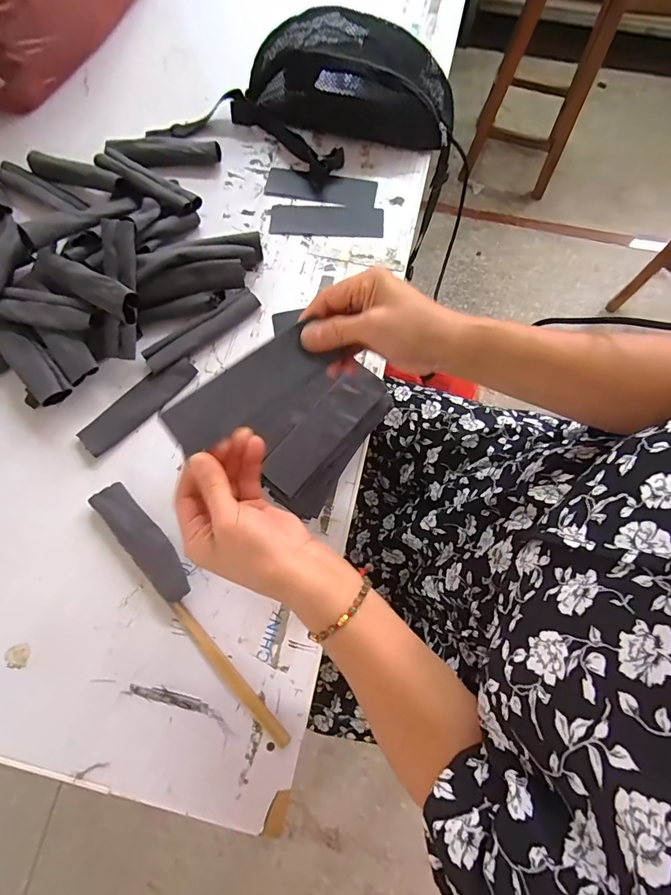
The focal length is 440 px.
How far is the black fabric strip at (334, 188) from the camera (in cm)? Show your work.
Edge pixels: (266, 182), (376, 196)
Real size ≈ 15.0 cm
Apparent size = √((376 − 266)² + (196 − 182)²) = 111 px
Depth = focal length × real size / apparent size = 440 × 15.0 / 111 = 59.5 cm
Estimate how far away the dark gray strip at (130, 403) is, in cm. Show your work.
Edge pixels: (84, 448), (190, 363)
Real size ≈ 15.7 cm
Apparent size = √((190 − 84)² + (448 − 363)²) = 136 px
Depth = focal length × real size / apparent size = 440 × 15.7 / 136 = 50.8 cm
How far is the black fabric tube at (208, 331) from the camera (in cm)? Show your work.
Edge pixels: (148, 367), (256, 296)
Real size ≈ 15.5 cm
Apparent size = √((256 − 148)² + (367 − 296)²) = 129 px
Depth = focal length × real size / apparent size = 440 × 15.5 / 129 = 52.9 cm
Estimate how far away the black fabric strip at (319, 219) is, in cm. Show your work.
Edge pixels: (270, 220), (384, 222)
Real size ≈ 15.0 cm
Apparent size = √((384 − 270)² + (222 − 220)²) = 114 px
Depth = focal length × real size / apparent size = 440 × 15.0 / 114 = 57.9 cm
